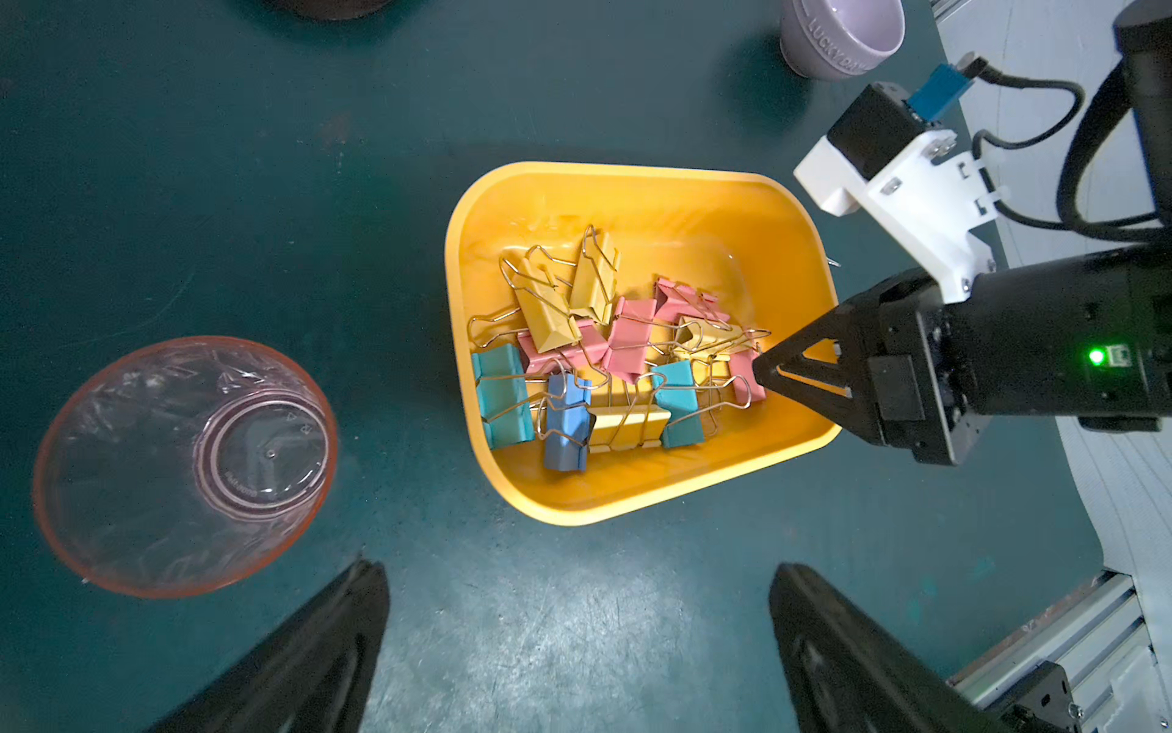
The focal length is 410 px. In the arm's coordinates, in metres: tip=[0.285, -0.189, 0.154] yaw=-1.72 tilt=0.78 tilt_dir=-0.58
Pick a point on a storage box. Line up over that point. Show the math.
Storage box: at (633, 183)
Going straight down, the gripper lands at: (480, 510)
Gap right in the image ≈ 0.066 m
Gap up in the image ≈ 0.167 m
Image right, in the arm's axes = (cos(yaw), sin(yaw)) = (cos(-1.72), sin(-1.72)) = (-0.149, -0.989)
Image up, in the arm's axes = (-sin(yaw), cos(yaw)) = (0.989, -0.149)
Move = gap right * image right + gap up * image up = 0.066 * (-0.149, -0.989) + 0.167 * (0.989, -0.149) = (0.155, -0.090) m
Goal = tip + move = (0.285, -0.189) + (0.155, -0.090) = (0.440, -0.279) m
Length of the move = sqrt(0.155^2 + (-0.090)^2) = 0.179 m
Already lined up (within 0.02 m)? 0.179 >= 0.02, so no
